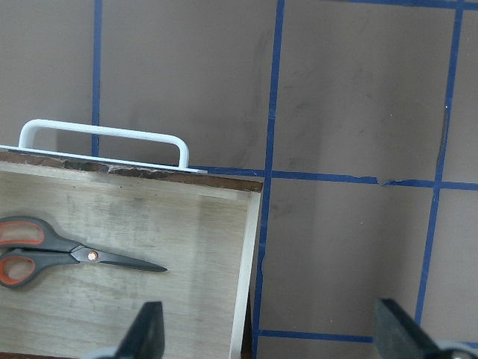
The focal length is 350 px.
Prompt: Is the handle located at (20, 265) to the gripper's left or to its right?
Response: left

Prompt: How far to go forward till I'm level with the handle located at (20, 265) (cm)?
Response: 20.9cm

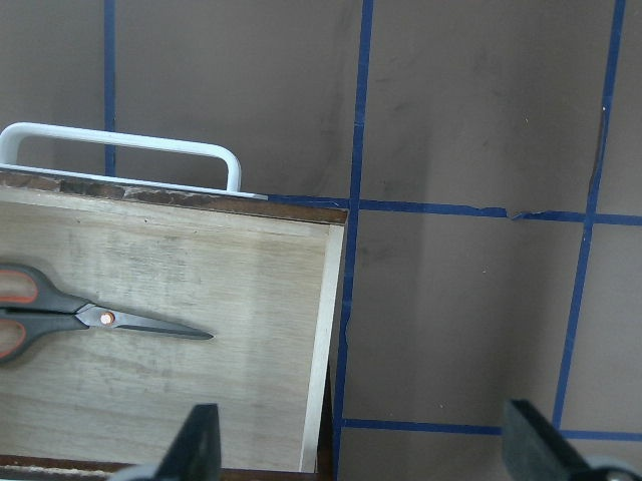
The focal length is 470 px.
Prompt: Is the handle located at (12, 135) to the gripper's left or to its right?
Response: left

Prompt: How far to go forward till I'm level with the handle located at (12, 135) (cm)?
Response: 16.2cm

